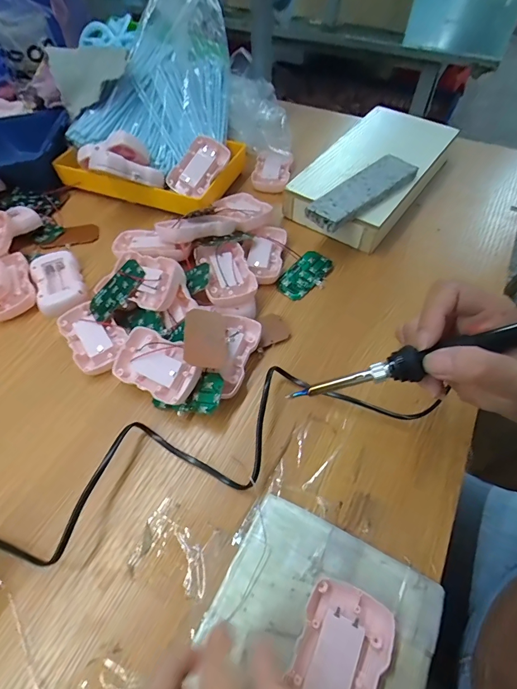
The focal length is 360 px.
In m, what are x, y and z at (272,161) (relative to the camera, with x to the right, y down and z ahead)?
(0.021, -0.274, 0.542)

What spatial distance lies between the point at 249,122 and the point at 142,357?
0.427m

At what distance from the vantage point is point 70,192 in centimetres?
53.9

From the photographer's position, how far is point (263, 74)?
1.833 ft

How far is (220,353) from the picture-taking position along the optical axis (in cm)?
33.4

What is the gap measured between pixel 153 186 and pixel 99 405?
29.5cm

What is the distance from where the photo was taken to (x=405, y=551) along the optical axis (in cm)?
27.2

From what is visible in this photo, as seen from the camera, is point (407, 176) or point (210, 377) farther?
point (407, 176)

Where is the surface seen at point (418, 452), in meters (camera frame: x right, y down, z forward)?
(0.140, 0.095, 0.317)

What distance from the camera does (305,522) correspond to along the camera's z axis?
0.281 metres

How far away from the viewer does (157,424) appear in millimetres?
333

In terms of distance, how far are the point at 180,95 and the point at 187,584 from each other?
57.6 cm

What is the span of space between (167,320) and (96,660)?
0.269 meters

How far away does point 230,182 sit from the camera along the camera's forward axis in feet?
1.870

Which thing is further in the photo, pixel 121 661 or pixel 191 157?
pixel 191 157

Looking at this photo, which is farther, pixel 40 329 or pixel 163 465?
pixel 40 329

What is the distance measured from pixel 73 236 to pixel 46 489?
0.331m

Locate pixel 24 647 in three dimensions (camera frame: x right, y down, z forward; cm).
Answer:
(-15.8, 20.5, 24.5)

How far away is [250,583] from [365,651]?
83mm

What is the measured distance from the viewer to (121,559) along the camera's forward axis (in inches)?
10.78

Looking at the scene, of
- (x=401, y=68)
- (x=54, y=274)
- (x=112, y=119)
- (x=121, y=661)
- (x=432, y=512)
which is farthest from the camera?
(x=401, y=68)

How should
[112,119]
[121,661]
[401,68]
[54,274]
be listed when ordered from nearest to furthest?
1. [121,661]
2. [54,274]
3. [112,119]
4. [401,68]

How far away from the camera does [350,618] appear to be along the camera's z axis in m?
0.235
